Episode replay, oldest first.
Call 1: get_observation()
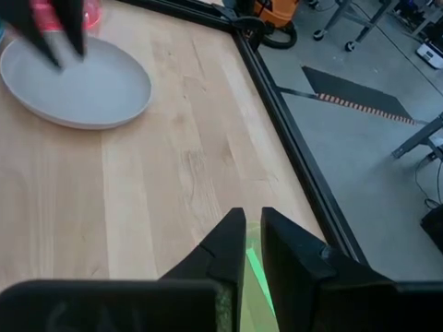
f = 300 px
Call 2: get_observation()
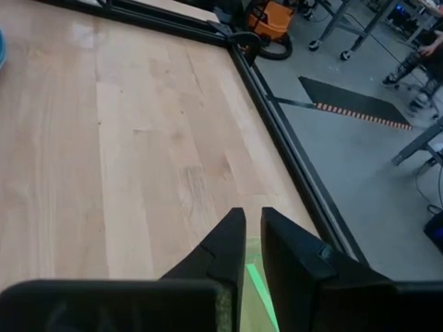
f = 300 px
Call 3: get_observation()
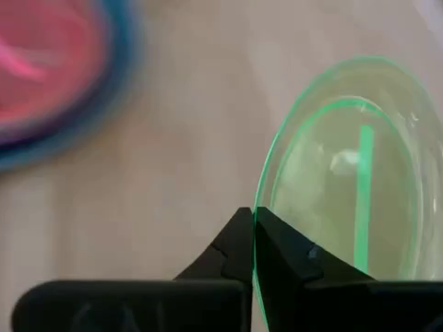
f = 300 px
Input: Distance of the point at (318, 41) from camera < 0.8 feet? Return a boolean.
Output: false
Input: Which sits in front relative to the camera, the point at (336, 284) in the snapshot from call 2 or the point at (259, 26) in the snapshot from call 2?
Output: point at (336, 284) in the snapshot from call 2
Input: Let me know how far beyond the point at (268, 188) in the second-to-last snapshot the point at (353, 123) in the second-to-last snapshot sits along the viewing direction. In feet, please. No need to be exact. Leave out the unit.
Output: 7
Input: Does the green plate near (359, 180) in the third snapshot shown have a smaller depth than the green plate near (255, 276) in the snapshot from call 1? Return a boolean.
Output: true
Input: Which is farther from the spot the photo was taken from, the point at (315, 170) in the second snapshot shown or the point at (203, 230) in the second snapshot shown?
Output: point at (315, 170) in the second snapshot shown
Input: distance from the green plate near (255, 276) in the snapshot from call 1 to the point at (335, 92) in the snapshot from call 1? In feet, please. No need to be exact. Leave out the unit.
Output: 9
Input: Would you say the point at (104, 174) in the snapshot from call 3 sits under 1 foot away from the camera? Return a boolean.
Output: true
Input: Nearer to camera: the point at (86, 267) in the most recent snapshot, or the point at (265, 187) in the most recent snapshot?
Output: point at (86, 267) in the most recent snapshot
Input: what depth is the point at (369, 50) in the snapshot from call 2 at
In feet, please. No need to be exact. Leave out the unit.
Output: 14
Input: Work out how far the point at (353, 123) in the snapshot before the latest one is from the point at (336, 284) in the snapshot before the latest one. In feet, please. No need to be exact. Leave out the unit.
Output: 10
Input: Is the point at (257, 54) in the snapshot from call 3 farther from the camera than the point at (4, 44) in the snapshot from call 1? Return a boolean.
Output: false
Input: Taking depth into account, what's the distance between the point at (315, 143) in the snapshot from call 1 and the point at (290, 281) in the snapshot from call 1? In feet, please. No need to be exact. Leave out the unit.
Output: 7
